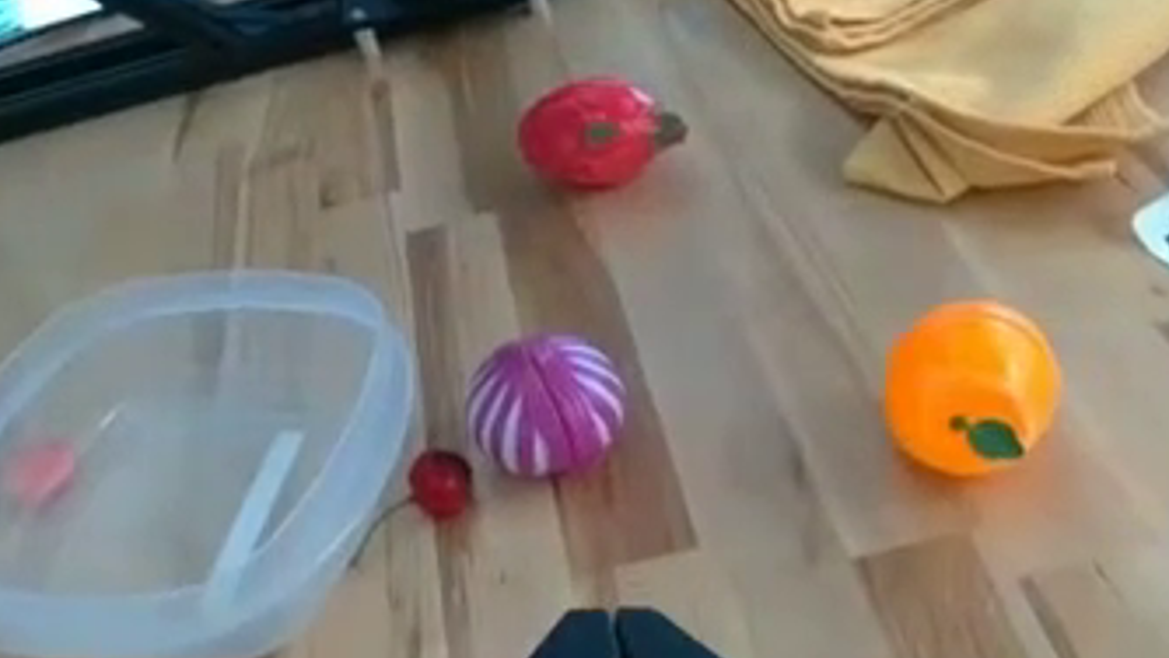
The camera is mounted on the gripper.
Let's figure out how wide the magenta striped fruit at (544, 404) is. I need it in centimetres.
5.5 centimetres

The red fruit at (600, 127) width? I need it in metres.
0.060 metres

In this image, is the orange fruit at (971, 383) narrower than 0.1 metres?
yes

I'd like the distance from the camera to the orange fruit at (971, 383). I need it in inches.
13.9 inches

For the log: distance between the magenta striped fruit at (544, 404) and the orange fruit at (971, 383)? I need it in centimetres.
13.9 centimetres

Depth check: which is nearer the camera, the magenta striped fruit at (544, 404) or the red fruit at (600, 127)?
the magenta striped fruit

